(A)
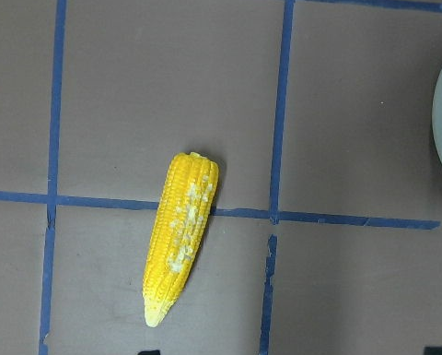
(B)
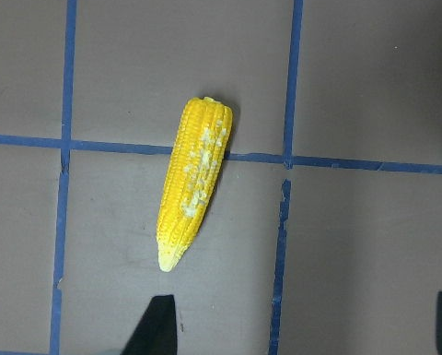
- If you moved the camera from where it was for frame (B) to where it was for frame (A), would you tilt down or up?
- up
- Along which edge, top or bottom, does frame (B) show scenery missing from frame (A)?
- bottom
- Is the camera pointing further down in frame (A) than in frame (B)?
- no
